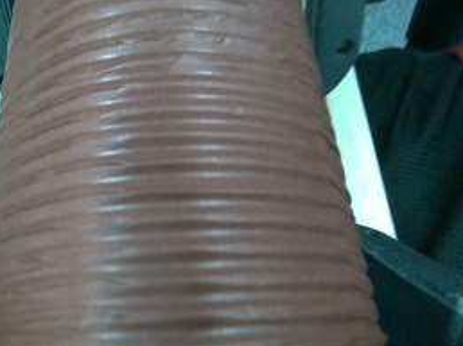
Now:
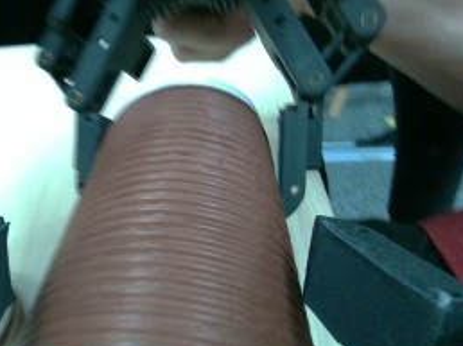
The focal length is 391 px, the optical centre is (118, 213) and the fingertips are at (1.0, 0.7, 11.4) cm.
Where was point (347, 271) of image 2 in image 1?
[424, 202]
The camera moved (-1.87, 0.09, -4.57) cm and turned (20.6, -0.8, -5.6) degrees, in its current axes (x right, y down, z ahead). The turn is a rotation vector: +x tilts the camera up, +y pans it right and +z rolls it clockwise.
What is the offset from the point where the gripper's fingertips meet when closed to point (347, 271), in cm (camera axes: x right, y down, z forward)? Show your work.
Same point in image 1: (424, 202)
Lens distortion: small
With the camera's turn undone = (424, 202) rotated by (-20.6, 0.8, 5.6) degrees = (448, 382)
Shift in y = 382 - 271 = 111 px
Pixels from centre = 382 - 213 = 169 px
Depth = (focal length * move down - pixels from centre * move ahead) / shift = (391 * 0.09 - 169 * (-4.57)) / 111 = (35.19 - (-772.33)) / 111 = 807.52 / 111 = 7.3 cm
Right of the camera = (x - centre x) * depth / focal length = (347 - 118) * 7.3 / 391 = 4.3 cm
Down from the camera = (y - centre y) * depth / focal length = (271 - 213) * 7.3 / 391 = 1.1 cm
Offset = (right, down, depth) - fingertips = (4.3, 1.1, 7.3) - (1.0, 0.7, 11.4) = (3.3, 0.4, -4.1) cm
Would the fingertips close on that exact spot? maybe
